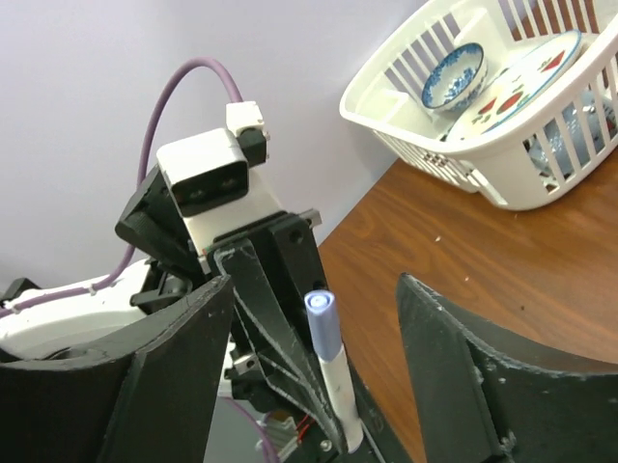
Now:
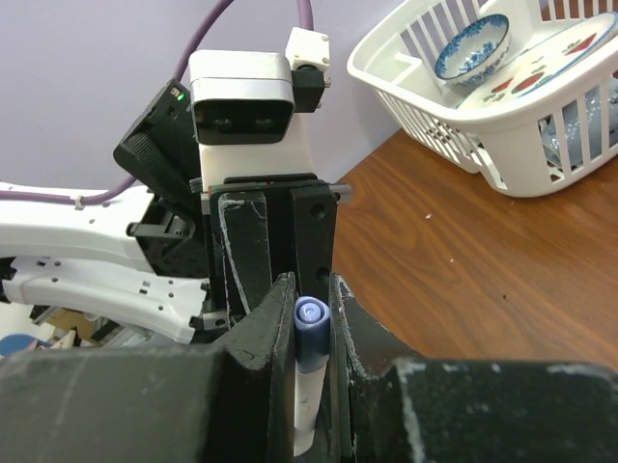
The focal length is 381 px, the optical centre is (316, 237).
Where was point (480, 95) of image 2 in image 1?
[468, 118]
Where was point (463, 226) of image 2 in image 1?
[472, 244]
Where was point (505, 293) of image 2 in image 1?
[523, 304]
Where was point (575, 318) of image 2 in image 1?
[593, 321]
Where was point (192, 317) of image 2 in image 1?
[226, 370]
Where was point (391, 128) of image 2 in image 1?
[390, 159]
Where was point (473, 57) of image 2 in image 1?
[456, 83]
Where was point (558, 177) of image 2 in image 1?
[554, 187]
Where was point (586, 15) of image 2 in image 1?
[554, 32]
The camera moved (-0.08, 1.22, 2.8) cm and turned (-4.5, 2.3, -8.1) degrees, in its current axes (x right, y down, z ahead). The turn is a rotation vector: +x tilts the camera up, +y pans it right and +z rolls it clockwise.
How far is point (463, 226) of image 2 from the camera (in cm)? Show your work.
Same point in image 1: (472, 244)
Lens distortion: small
With the camera's turn undone = (472, 244) rotated by (4.5, -2.3, 8.1) degrees = (454, 235)
Disparity in x = 454 - 463 = -9 px, too small to triangulate
Depth by eye ~ 49.1 cm
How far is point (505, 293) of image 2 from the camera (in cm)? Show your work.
Same point in image 1: (523, 304)
Lens distortion: small
With the camera's turn undone = (523, 304) rotated by (4.5, -2.3, 8.1) degrees = (492, 299)
Disparity in x = 492 - 505 = -13 px
Pixels from centre = 492 - 316 = 176 px
Depth = (focal length * move right - pixels from centre * move ahead) / disparity = (381 * (-0.08) - 176 * 2.8) / (-13) = (-30.48 - 492.8) / (-13) = -523.28 / (-13) = 40.3 cm
